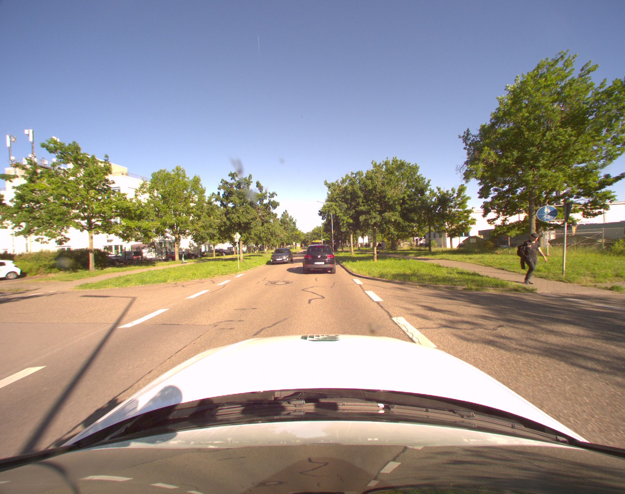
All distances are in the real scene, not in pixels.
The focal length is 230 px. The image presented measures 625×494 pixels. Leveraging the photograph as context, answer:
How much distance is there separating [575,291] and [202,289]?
1307 cm

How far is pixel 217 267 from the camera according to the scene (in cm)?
1975

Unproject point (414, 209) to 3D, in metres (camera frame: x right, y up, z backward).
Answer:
(6.47, 2.37, -15.56)

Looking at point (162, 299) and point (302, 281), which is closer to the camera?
point (162, 299)

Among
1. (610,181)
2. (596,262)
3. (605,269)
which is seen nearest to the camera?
(605,269)

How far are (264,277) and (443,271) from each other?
893 centimetres

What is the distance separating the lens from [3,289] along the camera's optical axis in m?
12.8

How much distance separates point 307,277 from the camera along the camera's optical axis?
1157 cm

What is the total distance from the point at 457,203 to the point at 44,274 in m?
41.2

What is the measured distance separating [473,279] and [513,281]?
4.13ft

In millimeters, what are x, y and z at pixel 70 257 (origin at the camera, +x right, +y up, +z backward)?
(-23505, -1086, -22270)

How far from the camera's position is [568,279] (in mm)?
8526

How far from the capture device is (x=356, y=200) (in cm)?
1647

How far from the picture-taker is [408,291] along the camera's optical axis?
755 centimetres

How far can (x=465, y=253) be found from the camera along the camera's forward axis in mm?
20906

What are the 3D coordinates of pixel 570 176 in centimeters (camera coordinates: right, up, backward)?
(1518, 406, -1400)

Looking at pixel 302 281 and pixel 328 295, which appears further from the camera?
pixel 302 281

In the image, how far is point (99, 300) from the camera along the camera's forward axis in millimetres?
8249

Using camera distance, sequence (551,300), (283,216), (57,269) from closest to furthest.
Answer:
(551,300) → (57,269) → (283,216)

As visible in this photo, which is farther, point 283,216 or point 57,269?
point 283,216

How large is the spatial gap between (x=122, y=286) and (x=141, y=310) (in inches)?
293

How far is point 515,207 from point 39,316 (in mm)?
24306

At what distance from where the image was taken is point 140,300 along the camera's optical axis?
7921 millimetres
